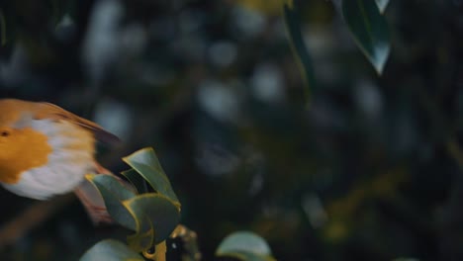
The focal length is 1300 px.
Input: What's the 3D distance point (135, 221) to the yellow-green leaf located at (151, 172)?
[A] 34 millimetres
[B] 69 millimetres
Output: A
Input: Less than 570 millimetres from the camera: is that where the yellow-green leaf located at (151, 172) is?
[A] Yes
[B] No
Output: B
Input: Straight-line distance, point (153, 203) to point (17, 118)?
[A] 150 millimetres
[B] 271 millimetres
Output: A
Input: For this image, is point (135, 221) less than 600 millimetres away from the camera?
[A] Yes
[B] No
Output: B
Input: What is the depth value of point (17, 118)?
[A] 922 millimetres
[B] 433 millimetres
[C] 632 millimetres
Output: A
